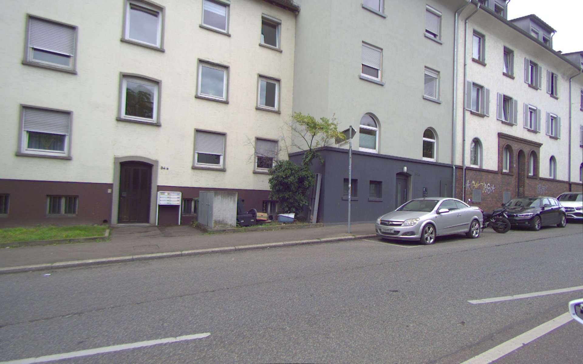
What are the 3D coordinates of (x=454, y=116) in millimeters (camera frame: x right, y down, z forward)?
(9158, -3712, 17034)

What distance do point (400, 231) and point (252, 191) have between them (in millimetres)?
7273

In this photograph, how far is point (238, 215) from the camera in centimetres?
1061

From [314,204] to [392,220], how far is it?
147 inches

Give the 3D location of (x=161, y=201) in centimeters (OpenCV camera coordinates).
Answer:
(-518, 66, 1170)

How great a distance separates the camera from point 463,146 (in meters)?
17.4

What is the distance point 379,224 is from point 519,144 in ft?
57.2

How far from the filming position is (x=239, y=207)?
435 inches

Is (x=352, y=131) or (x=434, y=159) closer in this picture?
(x=352, y=131)

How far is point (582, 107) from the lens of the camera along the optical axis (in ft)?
88.4

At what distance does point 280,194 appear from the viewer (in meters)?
11.8

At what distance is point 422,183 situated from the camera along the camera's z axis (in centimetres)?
1542

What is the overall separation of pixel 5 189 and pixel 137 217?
13.0 ft

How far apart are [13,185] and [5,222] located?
1.16 meters

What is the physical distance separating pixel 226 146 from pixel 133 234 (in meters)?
5.57

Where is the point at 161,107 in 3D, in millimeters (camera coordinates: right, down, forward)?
(-5282, -2958, 11954)

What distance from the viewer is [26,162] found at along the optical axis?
389 inches

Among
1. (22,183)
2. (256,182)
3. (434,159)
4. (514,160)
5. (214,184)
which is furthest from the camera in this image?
(514,160)

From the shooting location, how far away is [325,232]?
399 inches

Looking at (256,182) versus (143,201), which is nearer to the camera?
(143,201)

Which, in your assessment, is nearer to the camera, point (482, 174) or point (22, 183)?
point (22, 183)

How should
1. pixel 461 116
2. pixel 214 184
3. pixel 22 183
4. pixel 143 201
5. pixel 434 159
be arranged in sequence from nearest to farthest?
1. pixel 22 183
2. pixel 143 201
3. pixel 214 184
4. pixel 434 159
5. pixel 461 116

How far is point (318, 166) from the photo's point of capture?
12.5m
